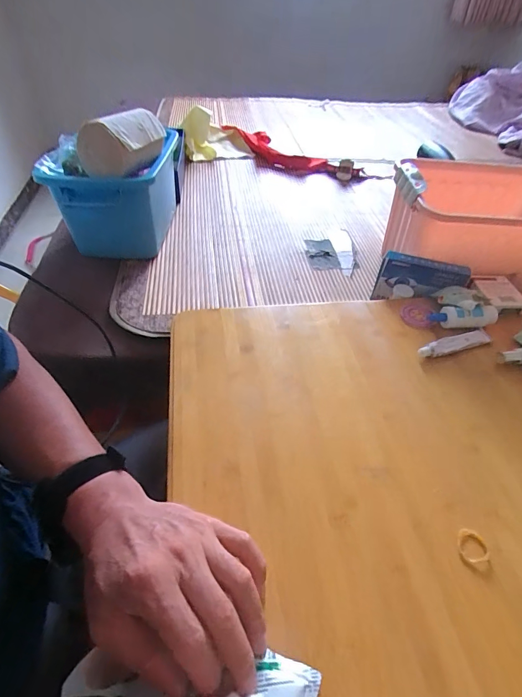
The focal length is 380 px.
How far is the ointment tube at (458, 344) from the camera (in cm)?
51.2
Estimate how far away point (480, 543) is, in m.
0.334
